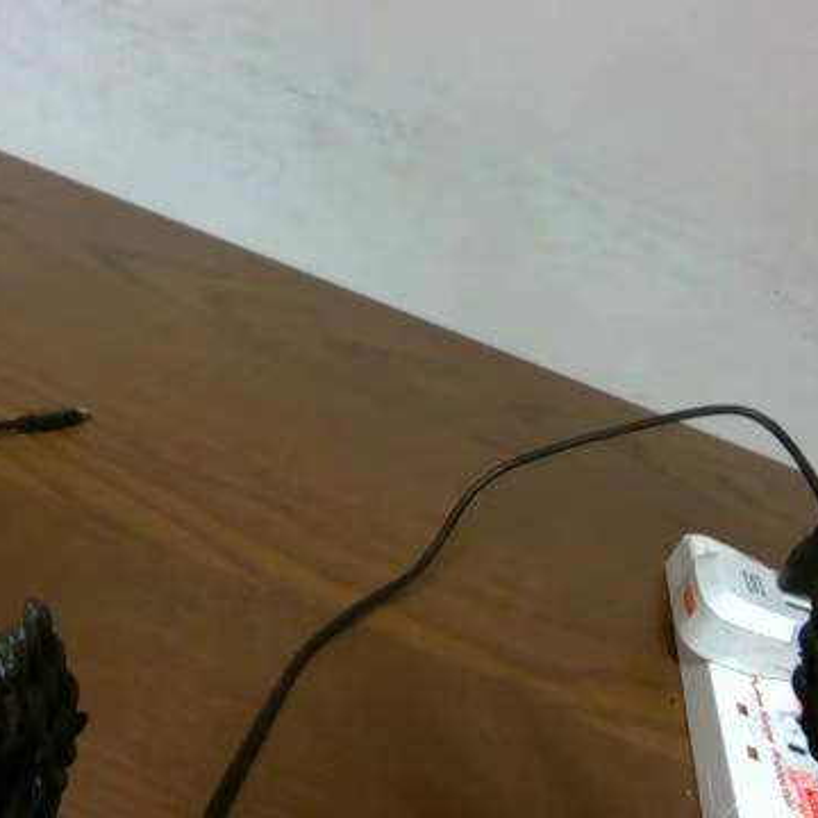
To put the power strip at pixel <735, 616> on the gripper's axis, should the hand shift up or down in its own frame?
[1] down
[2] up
[1] down
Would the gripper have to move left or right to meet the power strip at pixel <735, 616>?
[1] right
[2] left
[1] right
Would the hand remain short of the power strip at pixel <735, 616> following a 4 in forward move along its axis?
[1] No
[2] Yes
[2] Yes
